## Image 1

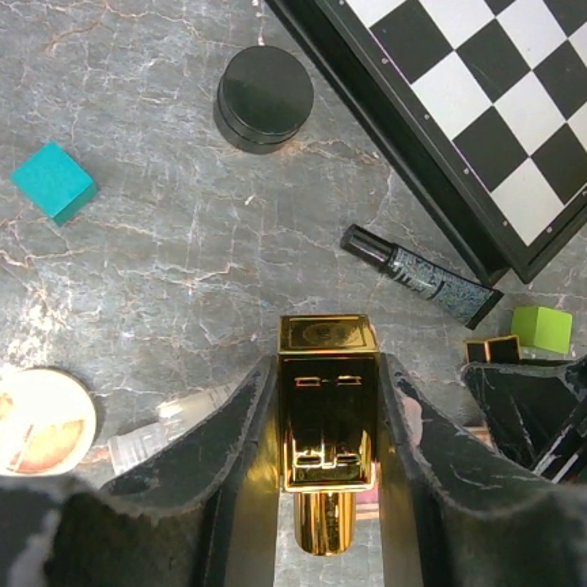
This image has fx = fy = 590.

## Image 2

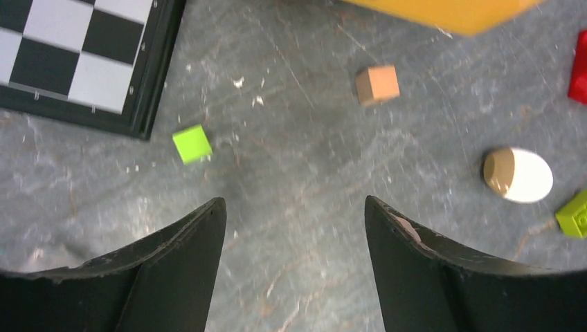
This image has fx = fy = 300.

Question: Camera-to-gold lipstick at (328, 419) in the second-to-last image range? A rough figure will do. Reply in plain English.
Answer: The camera is 134 millimetres from the gold lipstick at (328, 419) in the second-to-last image.

